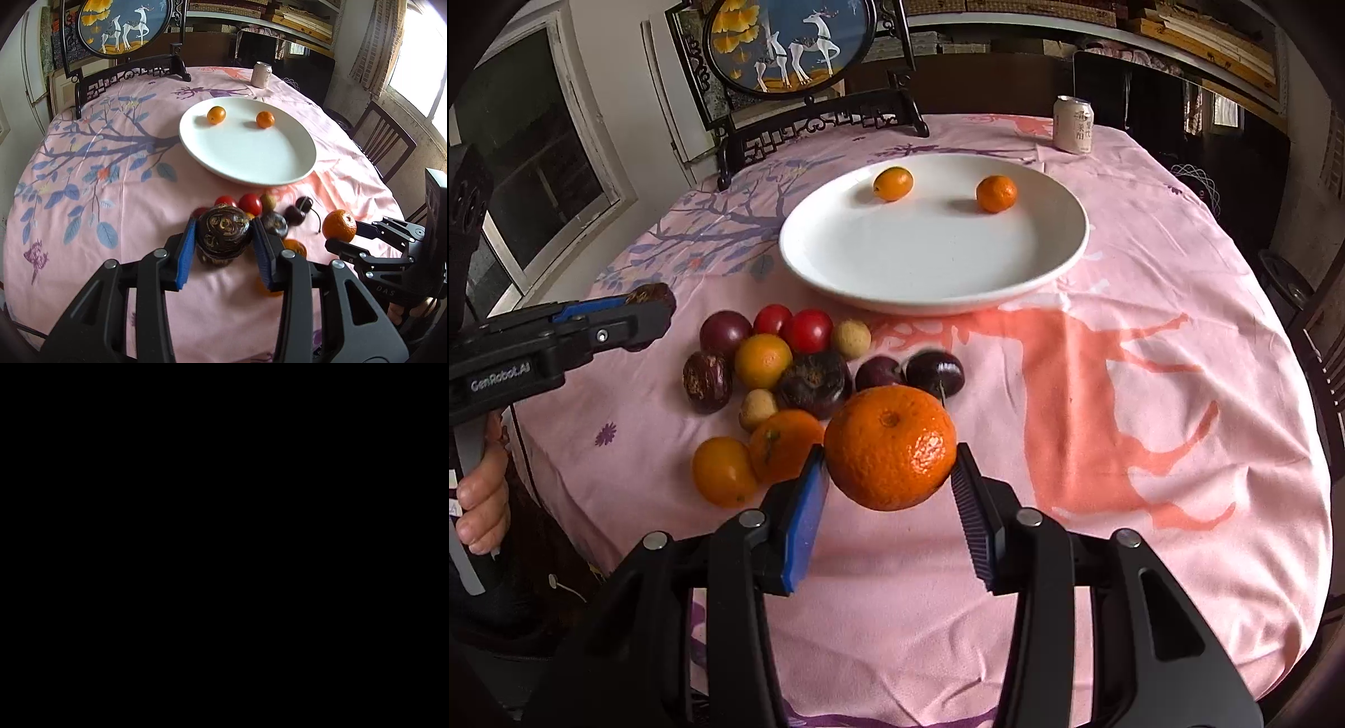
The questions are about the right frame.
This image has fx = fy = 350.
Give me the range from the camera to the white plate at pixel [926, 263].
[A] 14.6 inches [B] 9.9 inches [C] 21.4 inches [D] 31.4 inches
[B] 9.9 inches
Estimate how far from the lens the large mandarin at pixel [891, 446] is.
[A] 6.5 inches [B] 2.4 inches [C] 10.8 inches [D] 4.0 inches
[D] 4.0 inches
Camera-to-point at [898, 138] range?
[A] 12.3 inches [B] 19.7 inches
[B] 19.7 inches
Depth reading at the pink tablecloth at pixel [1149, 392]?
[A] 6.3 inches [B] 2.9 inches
[A] 6.3 inches
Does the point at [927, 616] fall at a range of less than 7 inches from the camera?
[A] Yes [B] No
[A] Yes
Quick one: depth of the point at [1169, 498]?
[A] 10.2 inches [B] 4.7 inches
[B] 4.7 inches
